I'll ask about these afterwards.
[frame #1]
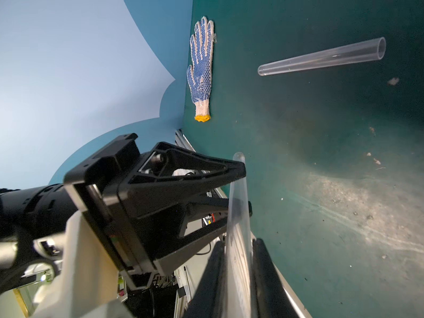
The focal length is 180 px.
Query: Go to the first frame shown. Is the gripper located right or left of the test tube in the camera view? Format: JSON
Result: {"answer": "left"}
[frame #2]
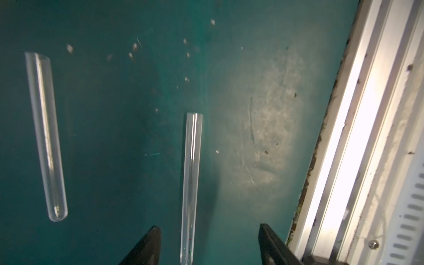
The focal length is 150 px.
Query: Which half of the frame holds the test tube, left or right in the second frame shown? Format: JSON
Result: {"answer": "left"}
